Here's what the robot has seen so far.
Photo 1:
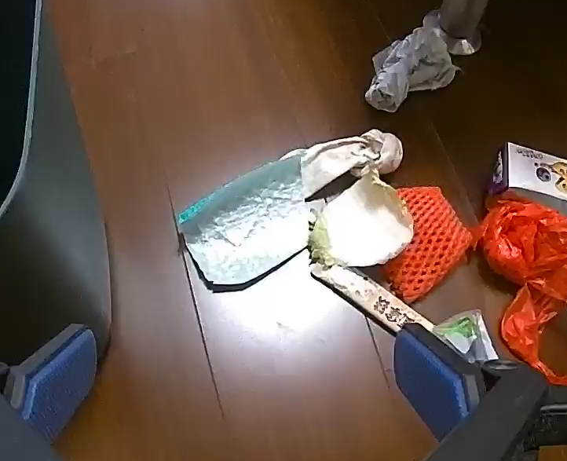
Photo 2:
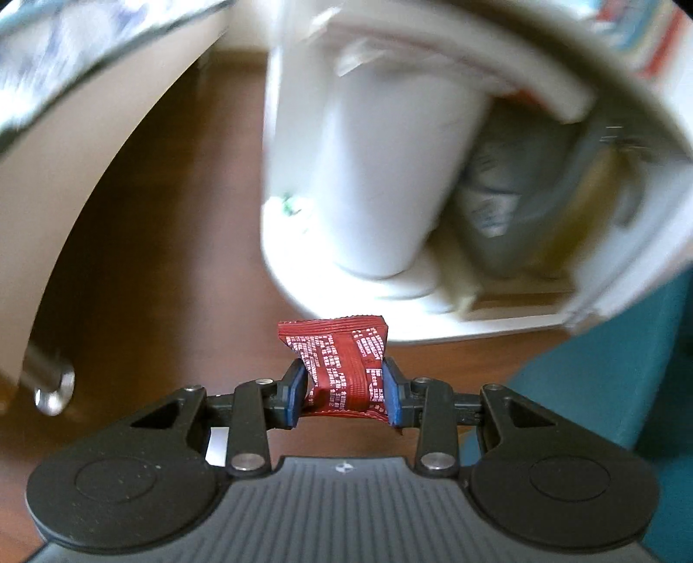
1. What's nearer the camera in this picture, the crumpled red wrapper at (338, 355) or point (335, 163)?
The crumpled red wrapper at (338, 355)
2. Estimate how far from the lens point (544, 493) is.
4.3 centimeters
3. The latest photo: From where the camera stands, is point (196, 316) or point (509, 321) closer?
Point (196, 316)
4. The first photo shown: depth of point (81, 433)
44.8 centimeters
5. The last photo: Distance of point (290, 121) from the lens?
42.9 centimeters
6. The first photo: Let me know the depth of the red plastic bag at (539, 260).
50.8 centimeters
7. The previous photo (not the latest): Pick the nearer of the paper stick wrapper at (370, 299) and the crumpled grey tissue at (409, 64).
The paper stick wrapper
